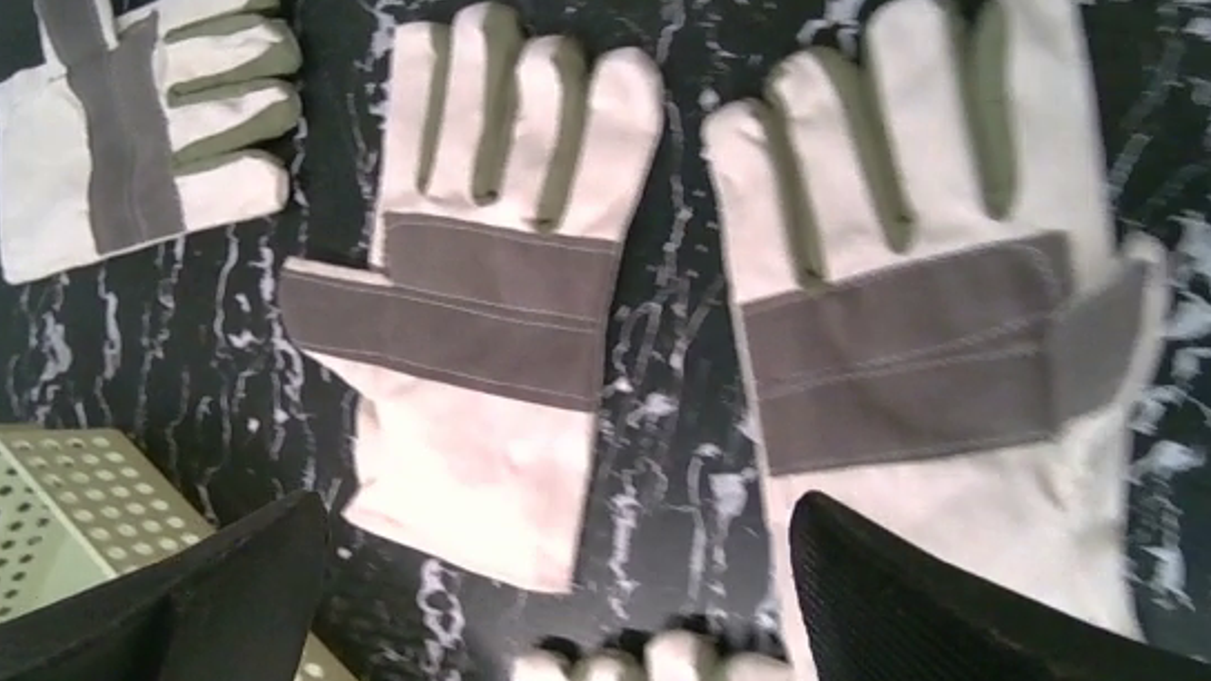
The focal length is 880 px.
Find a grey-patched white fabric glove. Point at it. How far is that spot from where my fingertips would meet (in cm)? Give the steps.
Where the fingertips would meet: pixel (559, 509), depth ≈ 14.9 cm
Grey-patched white fabric glove: pixel (466, 339), depth ≈ 40.6 cm
Ahead = object depth − fingertip depth = 40.6 − 14.9 = 25.7 cm
Right of the fingertips ≈ -4.7 cm
Down from the fingertips ≈ -4.5 cm
Distance = √(ahead² + right² + down²) = √(25.7² + (-4.7)² + (-4.5)²) = 26.5 cm
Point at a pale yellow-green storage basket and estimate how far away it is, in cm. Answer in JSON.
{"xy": [85, 512], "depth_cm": 44.6}
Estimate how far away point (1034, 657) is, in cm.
7.8
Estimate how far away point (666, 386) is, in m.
0.380
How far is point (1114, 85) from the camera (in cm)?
30.4
